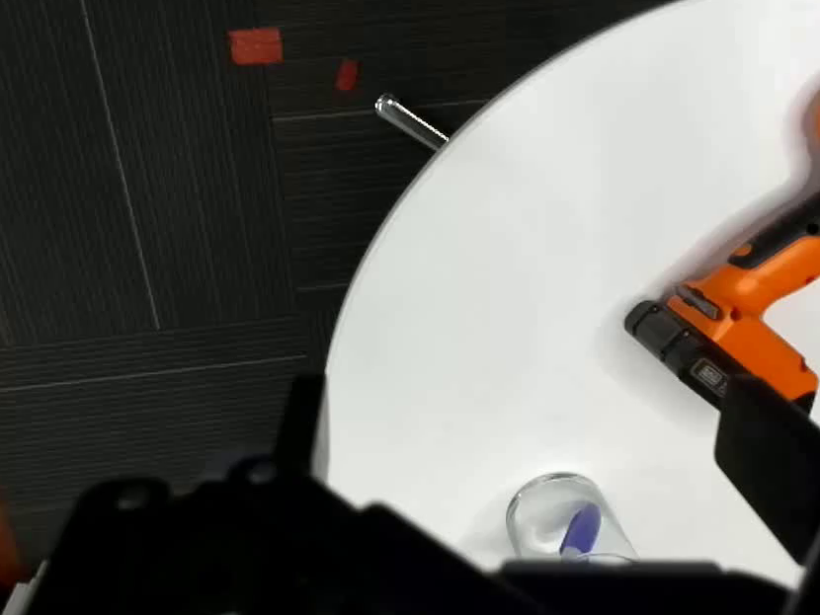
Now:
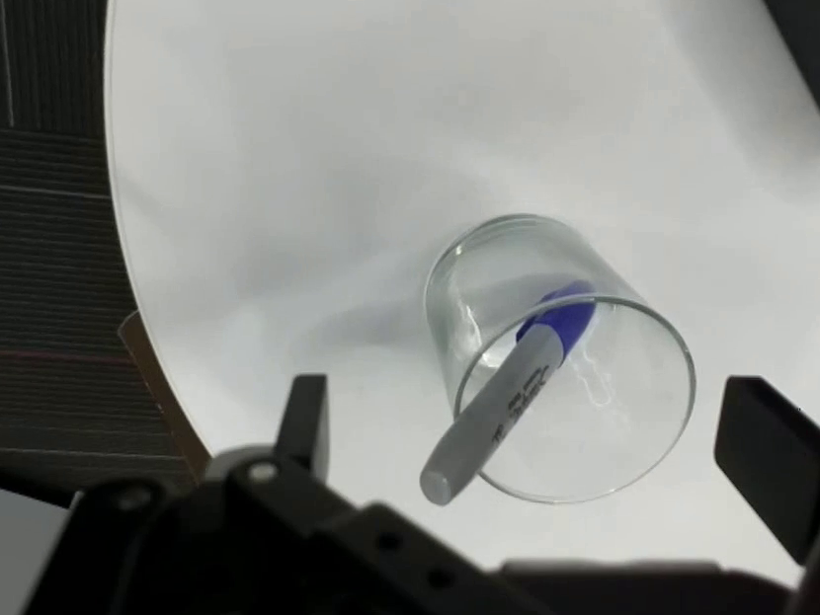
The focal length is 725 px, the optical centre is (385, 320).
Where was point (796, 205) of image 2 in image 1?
[711, 428]
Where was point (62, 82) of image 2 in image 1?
[190, 291]
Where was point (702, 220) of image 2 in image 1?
[657, 446]
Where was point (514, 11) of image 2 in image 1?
[525, 382]
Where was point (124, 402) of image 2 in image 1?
hidden
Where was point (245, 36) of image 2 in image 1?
[390, 425]
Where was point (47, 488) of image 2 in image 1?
hidden
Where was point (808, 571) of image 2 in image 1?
on the gripper
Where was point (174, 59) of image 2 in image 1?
[357, 443]
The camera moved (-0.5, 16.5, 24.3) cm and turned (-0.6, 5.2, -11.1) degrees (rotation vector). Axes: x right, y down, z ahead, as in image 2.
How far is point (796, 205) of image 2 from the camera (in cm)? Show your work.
In image 1: (711, 428)
Lens distortion: small
Without the rotation = (711, 428) rotated by (0.6, -5.2, 11.1) degrees = (610, 469)
Disparity in y = 469 - 205 = 264 px
Pixels from centre = 469 - 320 = 149 px
Depth = (focal length * move down - pixels from centre * move ahead) / disparity = (725 * 16.5 - 149 * 24.3) / 264 = (11962.5 - 3620.7) / 264 = 8341.8 / 264 = 31.6 cm
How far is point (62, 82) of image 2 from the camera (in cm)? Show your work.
In image 1: (190, 291)
Lens distortion: small
Without the rotation = (190, 291) rotated by (0.6, -5.2, 11.1) degrees = (128, 238)
Disparity in y = 238 - 82 = 156 px
Pixels from centre = 238 - 320 = -82 px
Depth = (focal length * move down - pixels from centre * move ahead) / disparity = (725 * 16.5 - (-82) * 24.3) / 156 = (11962.5 - (-1992.6)) / 156 = 13955.1 / 156 = 89.5 cm
